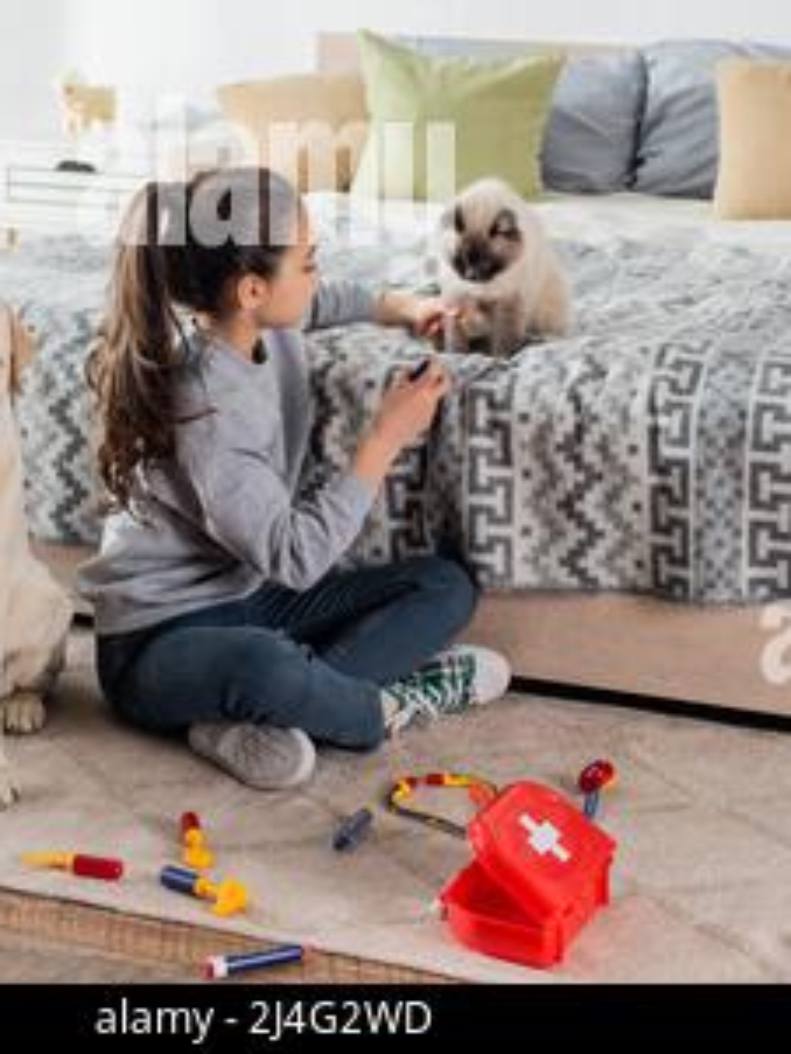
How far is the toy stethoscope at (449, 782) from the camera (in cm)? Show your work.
Opposite edges: (393, 780), (481, 809)
Physical size ~ 11.1 cm
Size in the image = sqrt((481 - 393)**2 + (809 - 780)**2) = 93 px
Focal length ~ 2180 px
Distance = focal length * physical size / size in the image = 2180 * 11.1 / 93 = 260.2 cm
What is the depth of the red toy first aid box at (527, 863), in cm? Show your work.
Opposite edges: (565, 794), (499, 960)
Physical size ~ 18.5 cm
Size in the image = sqrt((565 - 499)**2 + (960 - 794)**2) = 179 px
Distance = focal length * physical size / size in the image = 2180 * 18.5 / 179 = 225.3 cm
